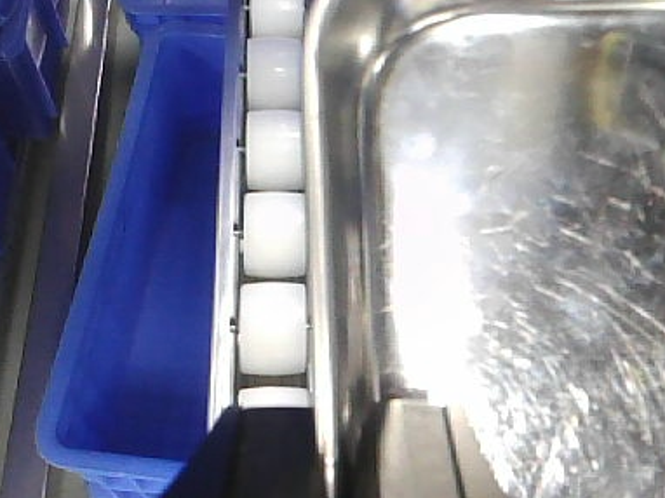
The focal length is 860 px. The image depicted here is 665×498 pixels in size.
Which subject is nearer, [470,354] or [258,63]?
[470,354]

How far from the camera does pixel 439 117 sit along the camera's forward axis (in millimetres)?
175

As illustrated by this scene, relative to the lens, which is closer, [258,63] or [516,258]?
[516,258]

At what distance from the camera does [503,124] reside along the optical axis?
0.578 ft

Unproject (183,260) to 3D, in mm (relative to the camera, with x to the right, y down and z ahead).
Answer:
(-148, 11, 854)

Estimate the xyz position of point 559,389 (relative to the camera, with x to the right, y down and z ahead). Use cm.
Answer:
(4.3, 2.7, 16.5)

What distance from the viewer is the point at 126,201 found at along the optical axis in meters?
0.698

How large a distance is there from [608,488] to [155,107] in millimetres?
729

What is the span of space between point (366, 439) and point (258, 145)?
238 millimetres

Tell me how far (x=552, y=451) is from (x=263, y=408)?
0.234ft

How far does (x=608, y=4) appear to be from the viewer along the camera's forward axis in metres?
0.183

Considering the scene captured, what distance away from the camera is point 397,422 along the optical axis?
0.345 feet

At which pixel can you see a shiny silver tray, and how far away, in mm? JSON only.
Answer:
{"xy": [610, 269], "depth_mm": 173}

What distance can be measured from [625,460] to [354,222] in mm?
67

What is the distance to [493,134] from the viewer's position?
6.91 inches

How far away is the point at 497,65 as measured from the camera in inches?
7.05

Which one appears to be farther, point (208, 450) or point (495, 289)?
point (495, 289)

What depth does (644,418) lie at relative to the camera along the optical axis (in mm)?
166
